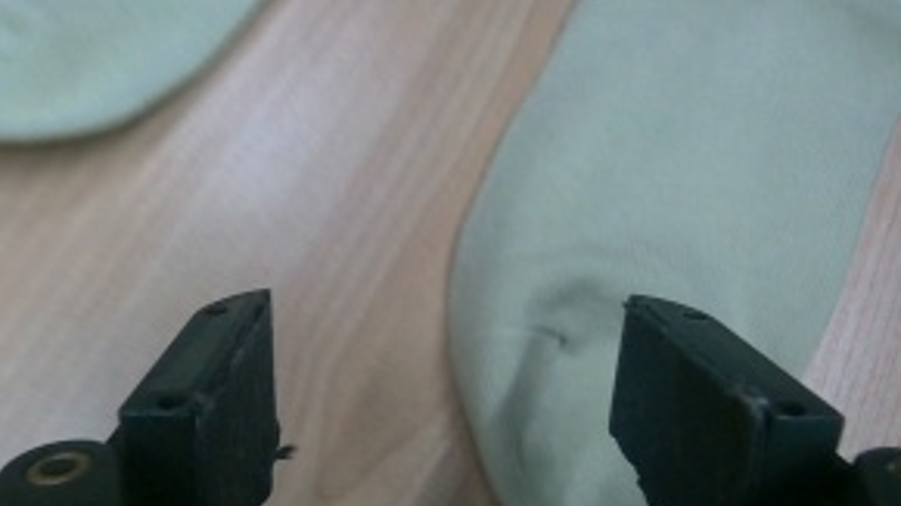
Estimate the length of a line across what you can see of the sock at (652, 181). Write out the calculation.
True size: about 7.5 cm
Edge pixels: (523, 112), (841, 282)
Size in pixels = sqrt((841 - 523)^2 + (282 - 112)^2) = 361 px
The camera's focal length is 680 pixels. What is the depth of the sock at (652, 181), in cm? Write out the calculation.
Depth = focal length * true size / size in pixels = 680 * 7.5 / 361 = 14.1 cm
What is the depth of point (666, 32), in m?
0.16
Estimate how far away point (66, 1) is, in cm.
16.0
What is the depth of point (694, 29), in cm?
15.5
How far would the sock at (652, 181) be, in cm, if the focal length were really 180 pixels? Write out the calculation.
Depth = focal length * true size / size in pixels = 180 * 7.5 / 361 = 3.7 cm
